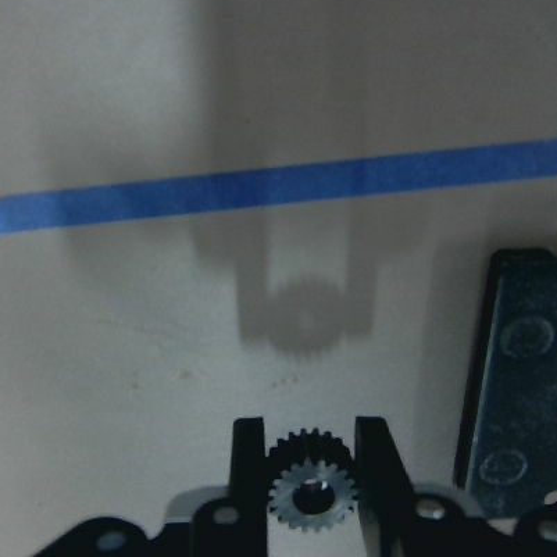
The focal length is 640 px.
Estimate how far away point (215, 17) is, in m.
0.14
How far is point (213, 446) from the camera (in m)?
0.19
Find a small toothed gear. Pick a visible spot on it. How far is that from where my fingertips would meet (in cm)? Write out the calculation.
Where the fingertips would meet: pixel (309, 457), depth: about 16.0 cm
Small toothed gear: pixel (313, 495), depth: about 15.4 cm
Ahead = object depth - fingertip depth = 15.4 - 16.0 = -0.6 cm
Right of the fingertips: about 0.0 cm
Down from the fingertips: about 0.7 cm
Distance = sqrt(ahead^2 + right^2 + down^2) = sqrt((-0.6)^2 + 0.0^2 + 0.7^2) = 0.9 cm
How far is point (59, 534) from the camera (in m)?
0.21
